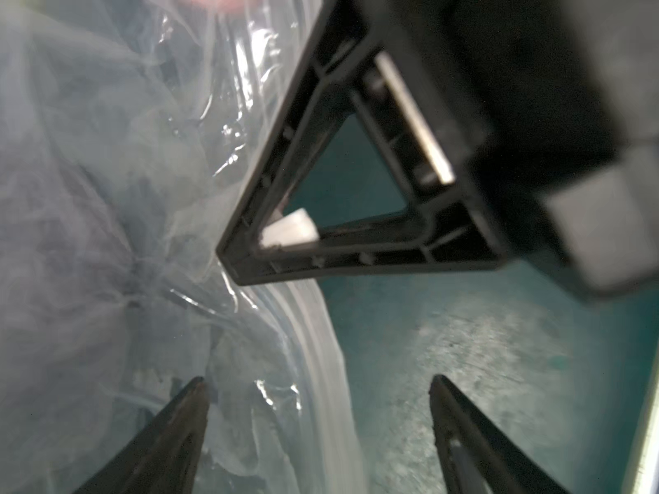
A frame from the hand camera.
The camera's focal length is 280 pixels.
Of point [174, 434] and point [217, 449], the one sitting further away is point [217, 449].
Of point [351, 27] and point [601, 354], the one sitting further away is point [601, 354].
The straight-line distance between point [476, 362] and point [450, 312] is 4 centimetres.
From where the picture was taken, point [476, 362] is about 20 centimetres away.
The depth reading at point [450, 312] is 21 centimetres.
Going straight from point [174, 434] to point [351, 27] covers 10 centimetres.
